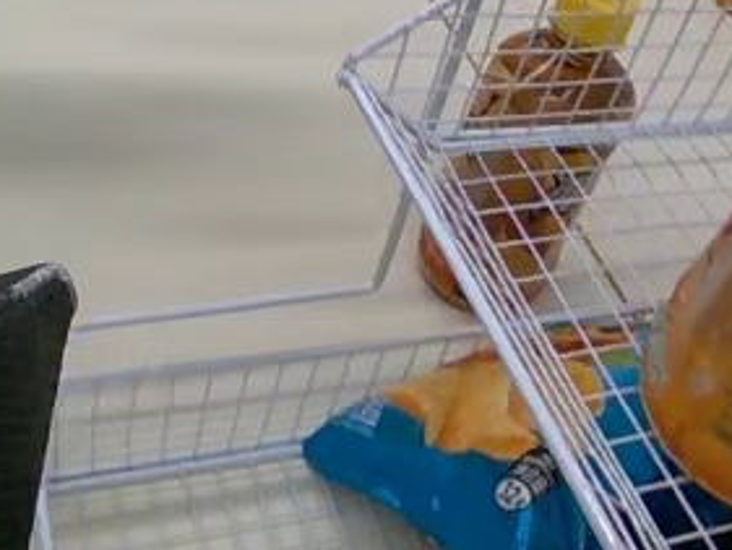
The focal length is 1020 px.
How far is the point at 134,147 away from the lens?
47.2cm

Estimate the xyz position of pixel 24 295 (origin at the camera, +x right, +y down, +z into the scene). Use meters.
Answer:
(-0.030, 0.002, 0.088)

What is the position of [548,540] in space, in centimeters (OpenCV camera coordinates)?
(4.6, 6.7, 26.5)

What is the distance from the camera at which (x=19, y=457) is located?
8.7 centimetres

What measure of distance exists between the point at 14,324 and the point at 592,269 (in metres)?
0.417

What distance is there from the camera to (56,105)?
479 mm

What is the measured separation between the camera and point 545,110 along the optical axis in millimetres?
384

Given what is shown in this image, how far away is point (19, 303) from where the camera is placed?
8.7 cm

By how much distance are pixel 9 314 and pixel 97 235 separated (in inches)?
13.97

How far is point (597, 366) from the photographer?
0.997 feet

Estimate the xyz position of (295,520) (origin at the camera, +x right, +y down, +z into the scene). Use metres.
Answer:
(-0.024, 0.084, 0.360)

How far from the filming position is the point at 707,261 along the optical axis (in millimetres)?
232

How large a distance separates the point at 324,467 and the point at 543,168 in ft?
0.442

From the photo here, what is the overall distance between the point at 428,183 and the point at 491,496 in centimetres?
8.8

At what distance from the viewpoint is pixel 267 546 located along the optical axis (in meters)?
0.351

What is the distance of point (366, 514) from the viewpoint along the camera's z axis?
0.366m

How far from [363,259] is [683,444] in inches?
9.31
